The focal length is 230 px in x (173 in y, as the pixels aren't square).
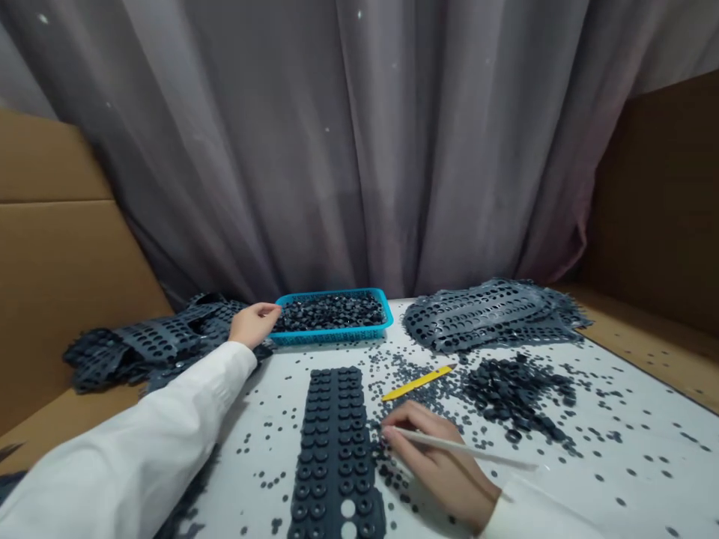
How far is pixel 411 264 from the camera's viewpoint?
615 mm

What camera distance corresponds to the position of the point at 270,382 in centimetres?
41.4

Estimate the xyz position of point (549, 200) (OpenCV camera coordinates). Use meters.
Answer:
(0.433, -0.210, 0.547)

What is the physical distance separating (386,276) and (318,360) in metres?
0.309

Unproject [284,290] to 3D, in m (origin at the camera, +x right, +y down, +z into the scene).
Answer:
(-0.219, 0.081, 0.677)

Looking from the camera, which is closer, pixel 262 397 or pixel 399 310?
pixel 262 397

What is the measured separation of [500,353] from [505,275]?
1.018ft

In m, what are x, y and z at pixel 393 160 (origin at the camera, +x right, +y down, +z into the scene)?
(0.067, -0.284, 0.453)

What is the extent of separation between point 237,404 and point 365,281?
1.353ft

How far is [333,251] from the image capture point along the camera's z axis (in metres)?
0.566

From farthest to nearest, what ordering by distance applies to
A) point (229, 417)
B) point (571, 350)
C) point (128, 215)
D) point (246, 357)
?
point (128, 215), point (571, 350), point (229, 417), point (246, 357)

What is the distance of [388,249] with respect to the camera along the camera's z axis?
571 millimetres

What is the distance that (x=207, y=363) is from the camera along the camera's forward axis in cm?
28.4

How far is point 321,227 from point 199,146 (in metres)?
0.301

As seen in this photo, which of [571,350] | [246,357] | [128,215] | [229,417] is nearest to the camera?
[246,357]

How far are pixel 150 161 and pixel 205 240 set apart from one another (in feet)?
0.760

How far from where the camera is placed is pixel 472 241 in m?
0.592

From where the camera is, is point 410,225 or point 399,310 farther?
point 399,310

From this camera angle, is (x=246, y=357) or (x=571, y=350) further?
(x=571, y=350)

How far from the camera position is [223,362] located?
0.288 metres

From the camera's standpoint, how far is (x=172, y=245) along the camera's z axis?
0.585 metres

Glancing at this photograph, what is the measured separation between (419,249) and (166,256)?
0.670m

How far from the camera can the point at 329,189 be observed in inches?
19.13
